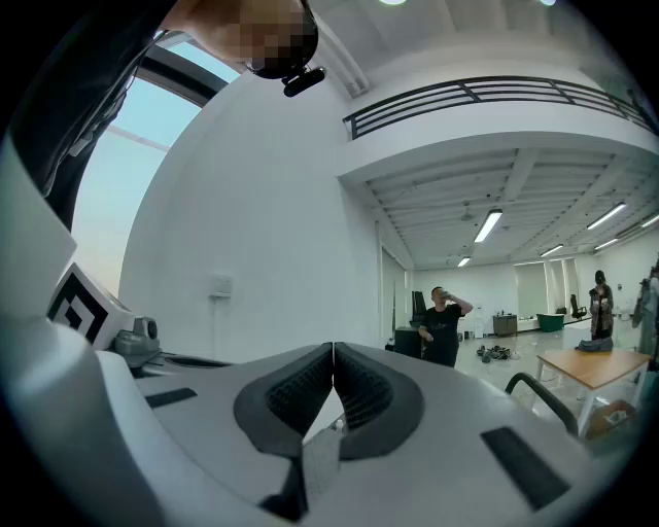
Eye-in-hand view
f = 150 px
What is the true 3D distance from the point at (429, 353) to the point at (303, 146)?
257.4 cm
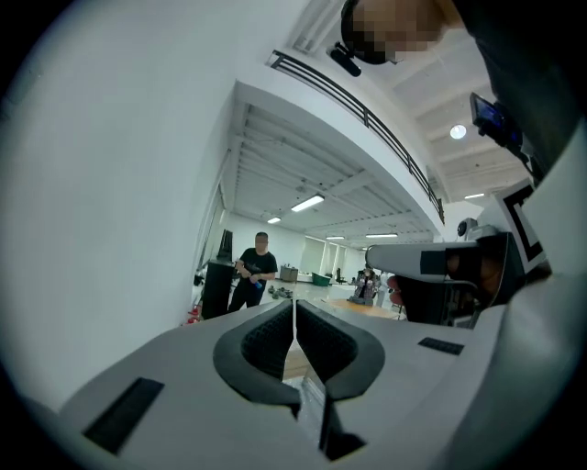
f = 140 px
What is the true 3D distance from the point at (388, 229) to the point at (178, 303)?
587.5 cm
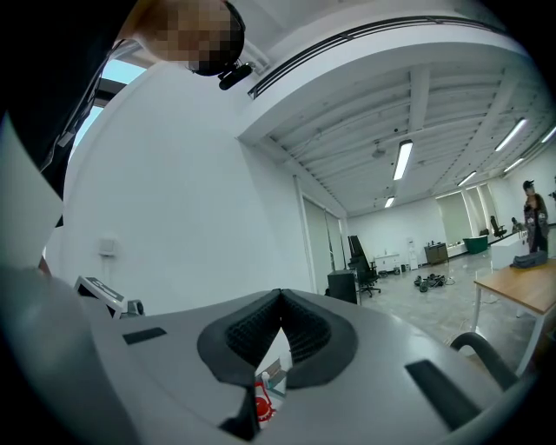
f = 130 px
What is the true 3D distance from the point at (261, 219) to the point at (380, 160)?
254.3 cm
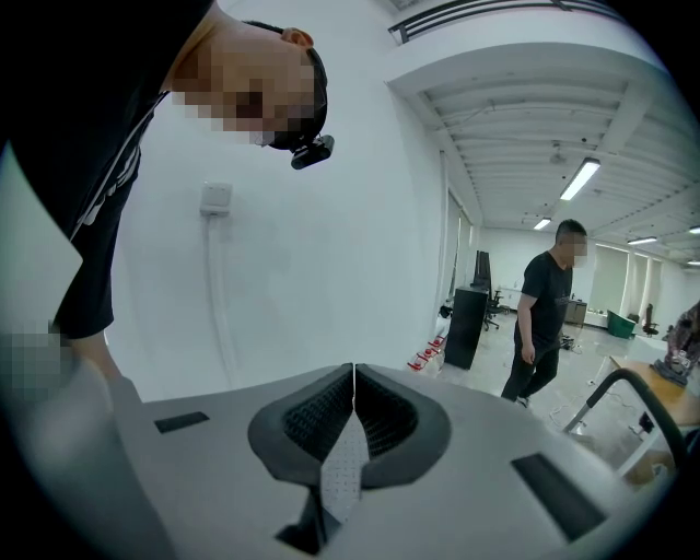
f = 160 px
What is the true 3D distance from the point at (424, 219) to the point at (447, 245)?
171.0 cm
